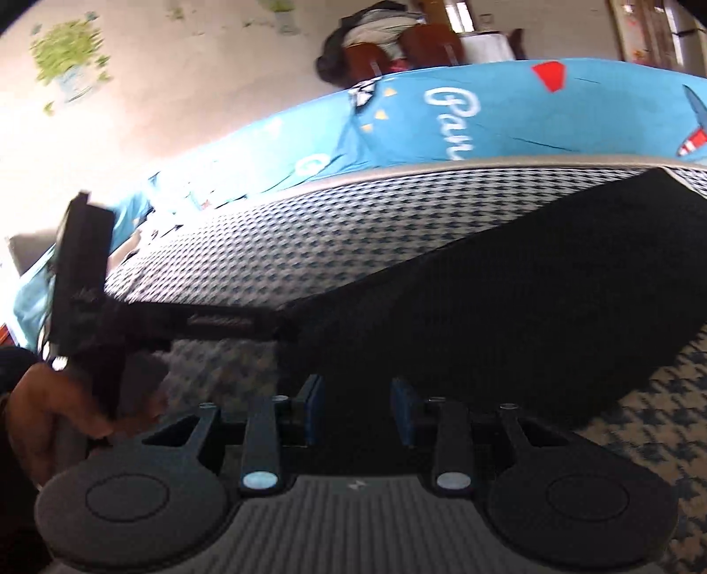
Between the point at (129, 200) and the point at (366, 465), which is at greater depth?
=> the point at (129, 200)
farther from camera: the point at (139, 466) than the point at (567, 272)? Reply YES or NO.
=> NO
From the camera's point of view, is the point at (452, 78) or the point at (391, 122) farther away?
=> the point at (391, 122)
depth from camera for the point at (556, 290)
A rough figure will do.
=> ~0.20m
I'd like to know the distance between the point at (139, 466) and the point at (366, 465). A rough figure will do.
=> ~0.13m
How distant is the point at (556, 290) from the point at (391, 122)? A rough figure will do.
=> ~0.43m
